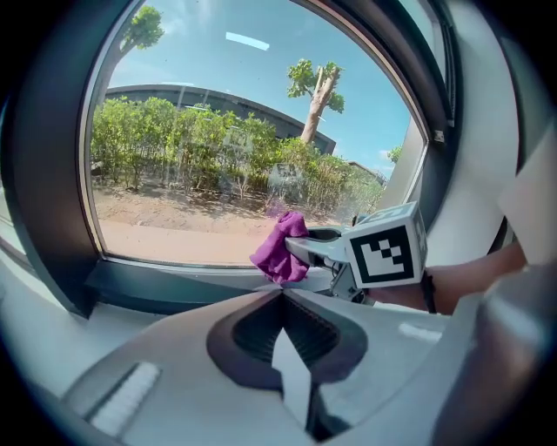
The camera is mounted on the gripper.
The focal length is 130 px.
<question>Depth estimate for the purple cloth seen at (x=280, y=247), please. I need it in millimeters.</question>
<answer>224 mm</answer>
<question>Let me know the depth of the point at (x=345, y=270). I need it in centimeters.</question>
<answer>13.6 cm</answer>
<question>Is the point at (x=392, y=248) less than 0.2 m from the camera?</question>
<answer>Yes</answer>
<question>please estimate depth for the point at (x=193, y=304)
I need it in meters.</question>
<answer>0.173 m</answer>
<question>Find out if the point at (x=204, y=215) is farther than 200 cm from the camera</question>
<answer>No</answer>
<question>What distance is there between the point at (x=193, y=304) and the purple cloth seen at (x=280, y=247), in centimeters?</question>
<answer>17.7 cm</answer>
